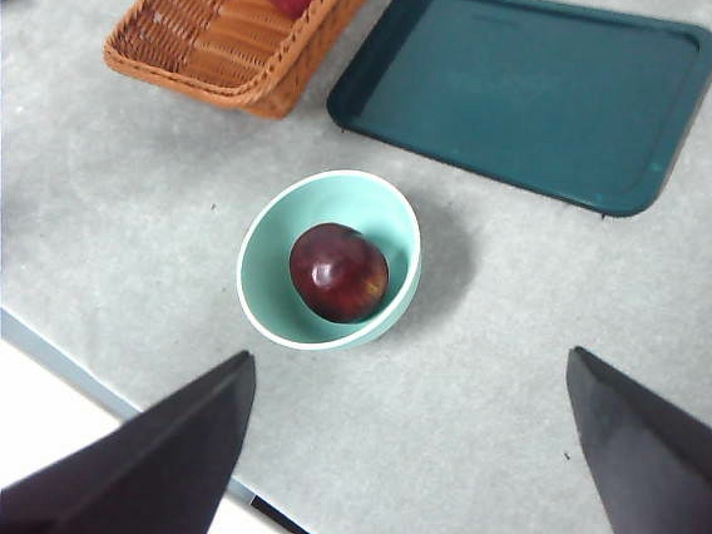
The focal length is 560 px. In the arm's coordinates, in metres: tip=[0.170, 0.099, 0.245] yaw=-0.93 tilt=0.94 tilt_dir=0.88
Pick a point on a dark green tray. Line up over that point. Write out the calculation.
Dark green tray: pixel (527, 88)
Going straight down, the gripper lands at: (536, 487)
Gap right in the picture ~ 0.024 m
Gap up in the picture ~ 0.273 m
Picture right, in the arm's axes = (cos(yaw), sin(yaw)) = (cos(-0.93), sin(-0.93)) = (0.598, -0.802)
Picture up, in the arm's axes = (-sin(yaw), cos(yaw)) = (0.802, 0.598)
Move = gap right * picture right + gap up * picture up = 0.024 * (0.598, -0.802) + 0.273 * (0.802, 0.598) = (0.233, 0.144) m
Goal = tip + move = (0.170, 0.099) + (0.233, 0.144) = (0.403, 0.243) m
Distance to move = sqrt(0.233**2 + 0.144**2) = 0.274 m
Lined up before moving (within 0.02 m)? 0.274 >= 0.02, so no
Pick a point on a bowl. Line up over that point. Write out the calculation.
Bowl: pixel (270, 235)
Going straight down, the gripper lands at: (536, 487)
Gap right in the picture ~ -0.159 m
Gap up in the picture ~ 0.157 m
Picture right, in the arm's axes = (cos(yaw), sin(yaw)) = (cos(-0.93), sin(-0.93)) = (0.598, -0.802)
Picture up, in the arm's axes = (-sin(yaw), cos(yaw)) = (0.802, 0.598)
Move = gap right * picture right + gap up * picture up = -0.159 * (0.598, -0.802) + 0.157 * (0.802, 0.598) = (0.031, 0.221) m
Goal = tip + move = (0.170, 0.099) + (0.031, 0.221) = (0.201, 0.320) m
Distance to move = sqrt(0.031**2 + 0.221**2) = 0.223 m
Lined up before moving (within 0.02 m)? 0.223 >= 0.02, so no
